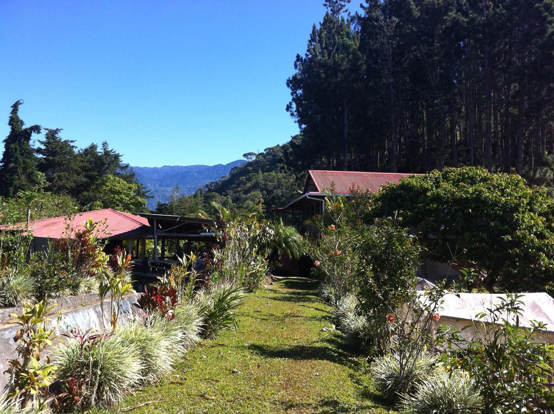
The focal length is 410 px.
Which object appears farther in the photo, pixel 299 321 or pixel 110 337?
pixel 299 321

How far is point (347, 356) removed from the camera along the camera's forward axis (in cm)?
733

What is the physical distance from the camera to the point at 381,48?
3959 cm

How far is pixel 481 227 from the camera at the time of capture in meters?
13.1

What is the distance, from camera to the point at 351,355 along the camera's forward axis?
7430mm

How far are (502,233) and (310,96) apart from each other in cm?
3102

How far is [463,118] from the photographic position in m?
32.9

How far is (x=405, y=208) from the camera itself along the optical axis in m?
15.3

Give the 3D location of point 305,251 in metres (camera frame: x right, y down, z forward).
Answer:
(1.32, 2.05, 18.81)

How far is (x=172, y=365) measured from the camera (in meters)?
5.95

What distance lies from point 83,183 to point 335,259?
134ft

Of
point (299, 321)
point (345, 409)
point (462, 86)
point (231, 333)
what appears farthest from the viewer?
point (462, 86)

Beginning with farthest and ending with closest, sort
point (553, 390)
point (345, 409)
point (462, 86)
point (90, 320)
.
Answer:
1. point (462, 86)
2. point (90, 320)
3. point (345, 409)
4. point (553, 390)

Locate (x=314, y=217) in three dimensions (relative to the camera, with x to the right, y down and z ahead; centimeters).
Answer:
(177, 51, 1936)

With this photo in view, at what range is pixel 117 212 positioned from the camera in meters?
20.3

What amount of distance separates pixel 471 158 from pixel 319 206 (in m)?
13.8

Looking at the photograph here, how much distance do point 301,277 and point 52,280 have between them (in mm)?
16774

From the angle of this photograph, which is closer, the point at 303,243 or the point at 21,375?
the point at 21,375

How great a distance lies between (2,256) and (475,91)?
3503 cm

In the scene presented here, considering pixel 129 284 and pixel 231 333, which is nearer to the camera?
pixel 129 284

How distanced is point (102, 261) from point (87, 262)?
42 centimetres

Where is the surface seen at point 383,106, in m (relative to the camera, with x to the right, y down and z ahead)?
(9.95, -9.41, 38.12)

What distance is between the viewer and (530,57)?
28.2 metres
